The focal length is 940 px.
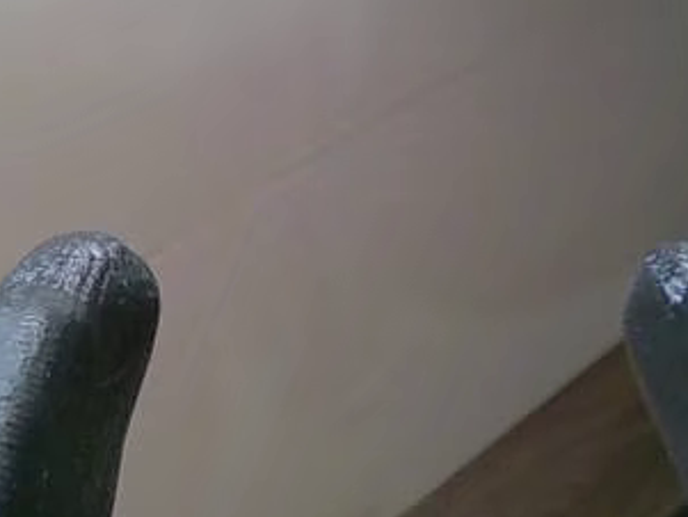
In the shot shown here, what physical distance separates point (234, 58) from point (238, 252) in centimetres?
13.3

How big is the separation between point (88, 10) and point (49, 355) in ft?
1.25

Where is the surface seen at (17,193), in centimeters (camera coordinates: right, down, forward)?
(-16.2, -3.2, 45.5)

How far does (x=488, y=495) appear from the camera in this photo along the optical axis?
3.026 ft

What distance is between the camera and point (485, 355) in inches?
34.05

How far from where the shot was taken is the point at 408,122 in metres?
0.60

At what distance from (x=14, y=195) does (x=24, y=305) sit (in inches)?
15.73

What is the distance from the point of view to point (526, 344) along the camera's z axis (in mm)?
897

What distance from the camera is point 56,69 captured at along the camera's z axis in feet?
1.41

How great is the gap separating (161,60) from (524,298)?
0.48 metres

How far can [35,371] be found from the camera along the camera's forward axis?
0.07 metres

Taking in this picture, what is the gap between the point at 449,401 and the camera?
87.2cm

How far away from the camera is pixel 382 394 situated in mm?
803

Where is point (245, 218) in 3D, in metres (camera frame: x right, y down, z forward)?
(-0.060, -0.025, 0.561)

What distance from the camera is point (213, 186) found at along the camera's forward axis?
53.1cm

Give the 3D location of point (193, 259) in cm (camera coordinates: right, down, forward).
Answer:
(-9.0, 0.0, 55.4)

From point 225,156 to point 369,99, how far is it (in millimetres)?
102
